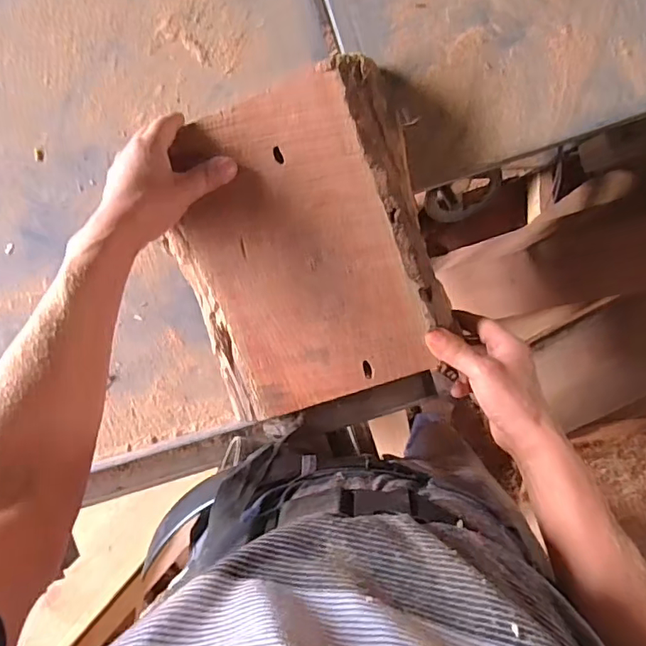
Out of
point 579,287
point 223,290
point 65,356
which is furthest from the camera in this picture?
point 579,287

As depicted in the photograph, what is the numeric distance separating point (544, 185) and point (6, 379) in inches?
43.64

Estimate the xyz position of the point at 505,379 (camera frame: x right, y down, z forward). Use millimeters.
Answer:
(163, 51, 467)

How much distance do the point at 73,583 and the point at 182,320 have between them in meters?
0.848

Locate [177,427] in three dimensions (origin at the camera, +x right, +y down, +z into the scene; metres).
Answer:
(-0.162, 0.116, 0.569)

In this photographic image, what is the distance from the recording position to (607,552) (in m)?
0.386

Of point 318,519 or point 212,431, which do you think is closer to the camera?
point 318,519

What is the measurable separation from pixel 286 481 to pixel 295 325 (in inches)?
6.09

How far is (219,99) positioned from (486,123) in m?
0.283

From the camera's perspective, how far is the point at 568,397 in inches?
44.53

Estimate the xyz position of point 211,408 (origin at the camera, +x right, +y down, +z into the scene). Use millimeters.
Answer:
(-124, 95, 568)

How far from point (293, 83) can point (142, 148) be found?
158 mm

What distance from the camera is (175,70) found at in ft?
1.780

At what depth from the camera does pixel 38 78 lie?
21.49 inches

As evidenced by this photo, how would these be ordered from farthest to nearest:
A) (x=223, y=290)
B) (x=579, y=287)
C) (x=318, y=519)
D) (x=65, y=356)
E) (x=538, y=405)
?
1. (x=579, y=287)
2. (x=223, y=290)
3. (x=538, y=405)
4. (x=65, y=356)
5. (x=318, y=519)

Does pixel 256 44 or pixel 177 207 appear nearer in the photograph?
pixel 177 207

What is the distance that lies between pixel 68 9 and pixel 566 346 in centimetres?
101.3

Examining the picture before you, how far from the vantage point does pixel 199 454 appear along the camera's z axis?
56.7 cm

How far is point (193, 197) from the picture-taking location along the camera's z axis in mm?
471

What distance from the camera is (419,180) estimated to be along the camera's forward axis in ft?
1.830

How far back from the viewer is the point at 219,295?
50.5 centimetres

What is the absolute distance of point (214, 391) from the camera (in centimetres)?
56.8
